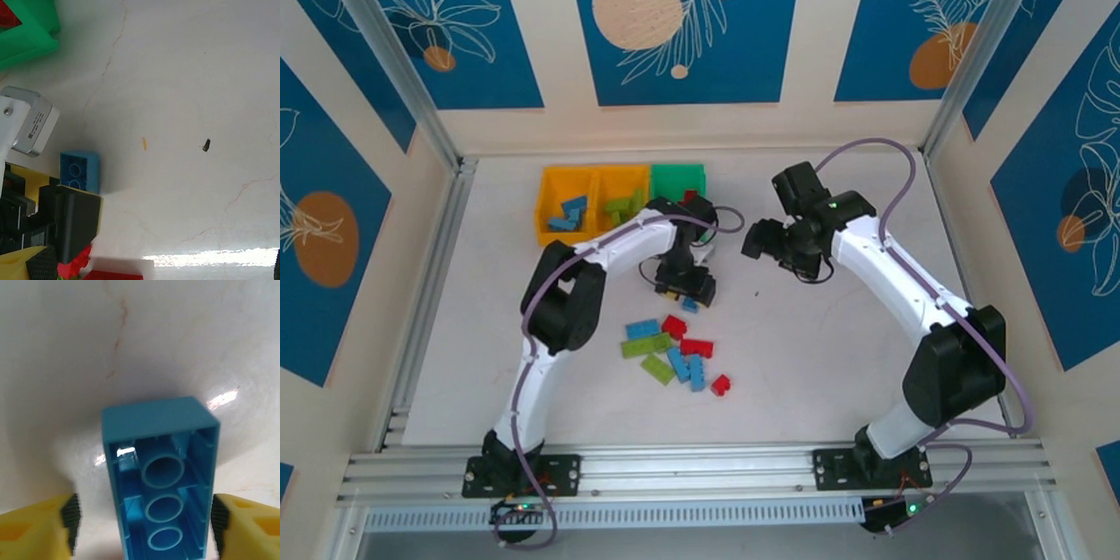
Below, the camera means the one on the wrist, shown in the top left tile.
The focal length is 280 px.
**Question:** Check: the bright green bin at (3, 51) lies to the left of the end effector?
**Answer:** Yes.

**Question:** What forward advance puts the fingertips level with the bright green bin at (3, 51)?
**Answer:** 19.2 cm.

